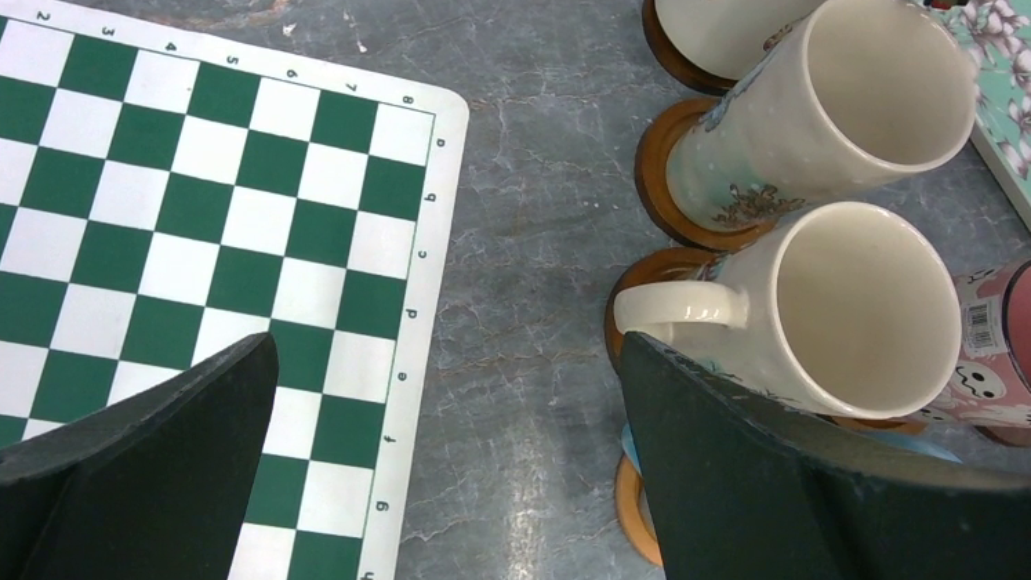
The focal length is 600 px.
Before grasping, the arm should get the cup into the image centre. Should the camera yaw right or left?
right

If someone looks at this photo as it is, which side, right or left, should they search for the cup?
right

